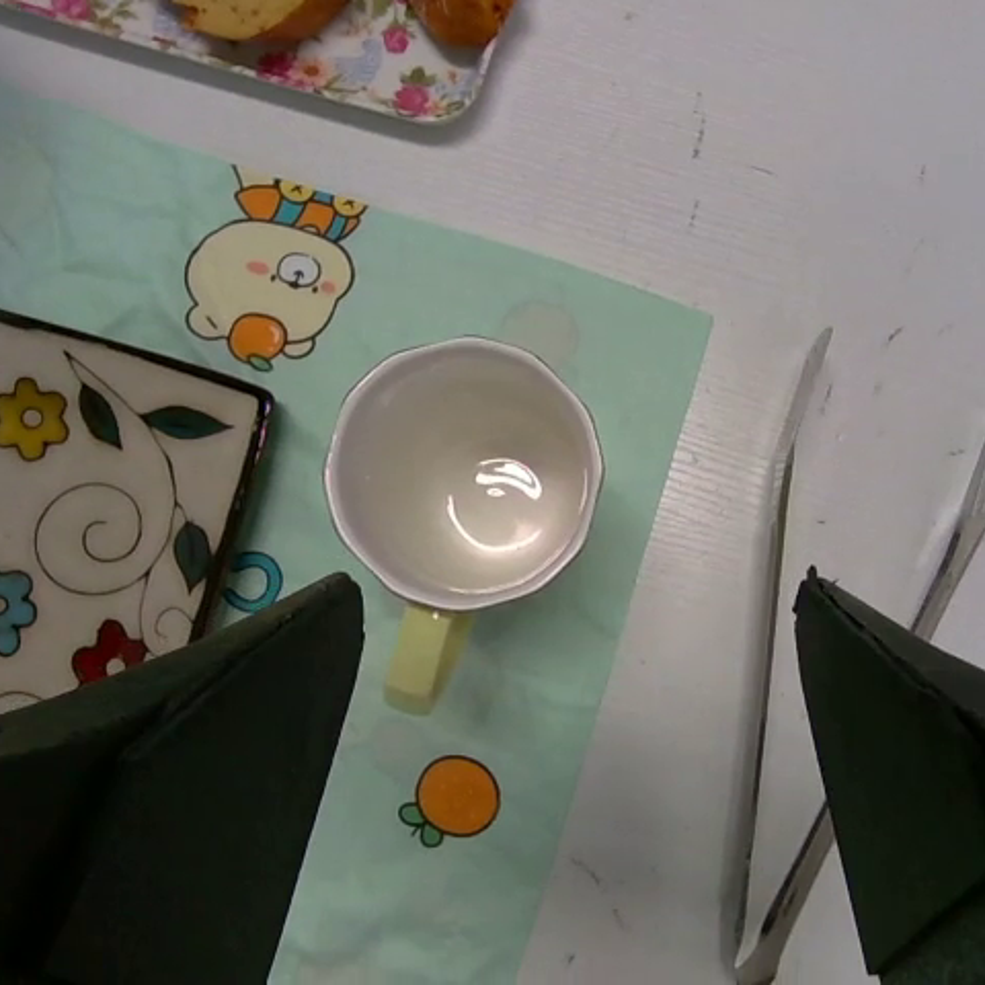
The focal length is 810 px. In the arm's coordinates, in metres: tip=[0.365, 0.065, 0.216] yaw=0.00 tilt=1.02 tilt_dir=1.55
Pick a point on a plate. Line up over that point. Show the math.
Plate: at (107, 456)
Spot straight below the gripper: (584, 606)
Error right in the image ≈ -0.202 m
Error up in the image ≈ 0.060 m
Image right, in the arm's axes = (cos(yaw), sin(yaw)) = (cos(0.00), sin(0.00)) = (1.000, 0.000)
Image up, in the arm's axes = (-sin(yaw), cos(yaw)) = (0.000, 1.000)
Move = error right × image right + error up × image up = -0.202 × (1.000, 0.000) + 0.060 × (0.000, 1.000) = (-0.202, 0.060) m
New position = tip + move = (0.365, 0.065) + (-0.202, 0.060) = (0.163, 0.125) m
Distance to move = √((-0.202)² + 0.060²) = 0.211 m
Already lined up (within 0.02 m)? 0.211 ≥ 0.02, so no
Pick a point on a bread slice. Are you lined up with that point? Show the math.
Bread slice: at (280, 29)
Spot straight below the gripper: (584, 606)
Error right in the image ≈ -0.135 m
Error up in the image ≈ 0.246 m
Image right, in the arm's axes = (cos(yaw), sin(yaw)) = (cos(0.00), sin(0.00)) = (1.000, 0.000)
Image up, in the arm's axes = (-sin(yaw), cos(yaw)) = (0.000, 1.000)
Move = error right × image right + error up × image up = -0.135 × (1.000, 0.000) + 0.246 × (0.000, 1.000) = (-0.135, 0.246) m
New position = tip + move = (0.365, 0.065) + (-0.135, 0.246) = (0.230, 0.311) m
Distance to move = √((-0.135)² + 0.246²) = 0.281 m
Lined up (within 0.02 m)? 0.281 ≥ 0.02, so no
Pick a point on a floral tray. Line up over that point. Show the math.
Floral tray: at (376, 62)
Spot straight below the gripper: (584, 606)
Error right in the image ≈ -0.098 m
Error up in the image ≈ 0.245 m
Image right, in the arm's axes = (cos(yaw), sin(yaw)) = (cos(0.00), sin(0.00)) = (1.000, 0.000)
Image up, in the arm's axes = (-sin(yaw), cos(yaw)) = (0.000, 1.000)
Move = error right × image right + error up × image up = -0.098 × (1.000, 0.000) + 0.245 × (0.000, 1.000) = (-0.098, 0.245) m
New position = tip + move = (0.365, 0.065) + (-0.098, 0.245) = (0.267, 0.310) m
Distance to move = √((-0.098)² + 0.245²) = 0.264 m
Already lined up (within 0.02 m)? 0.264 ≥ 0.02, so no
